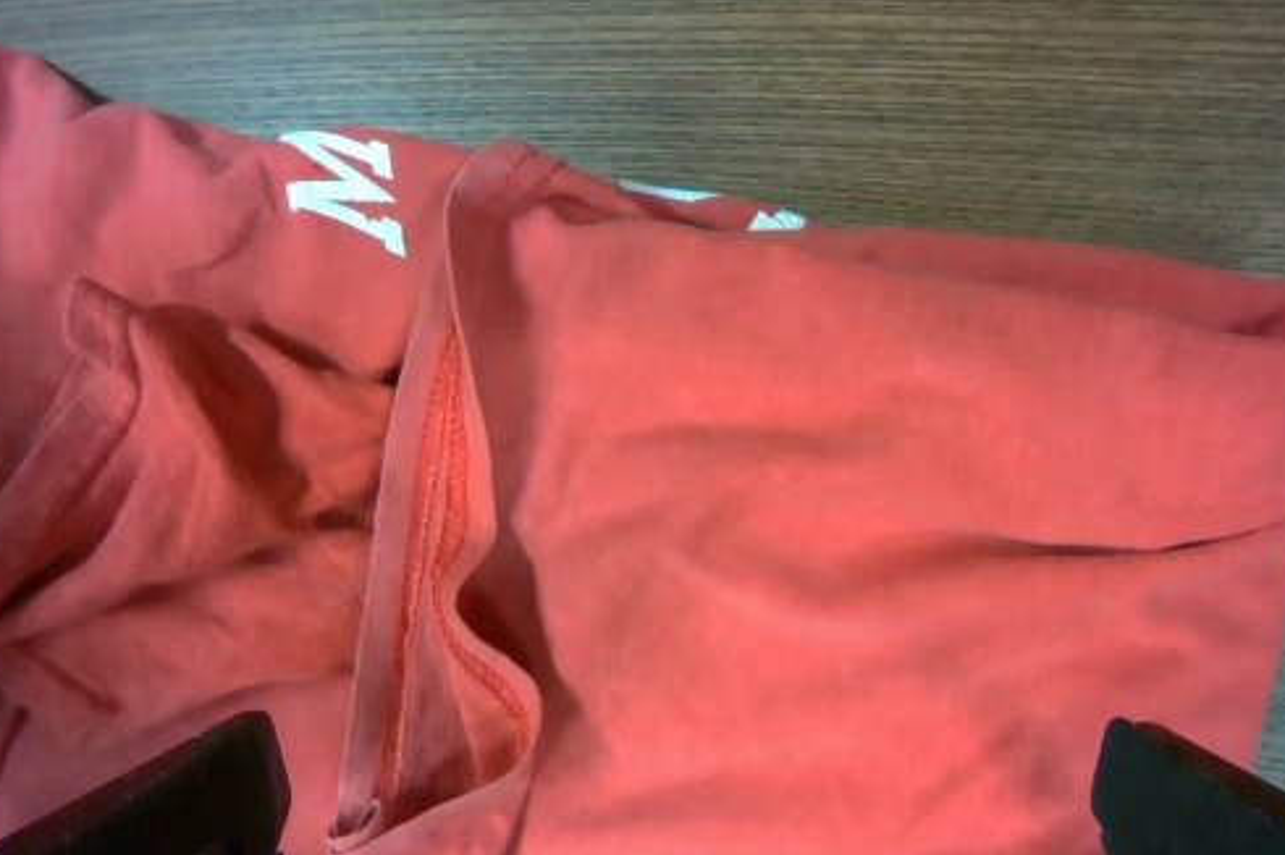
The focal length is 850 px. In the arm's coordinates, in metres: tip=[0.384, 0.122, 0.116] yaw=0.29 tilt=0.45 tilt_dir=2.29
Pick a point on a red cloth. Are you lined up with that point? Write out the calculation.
Red cloth: pixel (725, 525)
Going straight down, the gripper lands at: (799, 582)
Error right in the picture ≈ -0.018 m
Error up in the picture ≈ 0.013 m
Picture right, in the arm's axes = (cos(yaw), sin(yaw)) = (cos(0.29), sin(0.29)) = (0.958, 0.286)
Picture up, in the arm's axes = (-sin(yaw), cos(yaw)) = (-0.286, 0.958)
Move = error right * picture right + error up * picture up = -0.018 * (0.958, 0.286) + 0.013 * (-0.286, 0.958) = (-0.021, 0.007) m
Target = tip + move = (0.384, 0.122) + (-0.021, 0.007) = (0.363, 0.129) m
Distance to move = sqrt((-0.021)^2 + 0.007^2) = 0.022 m
Lined up (within 0.02 m)? 0.022 >= 0.02, so no
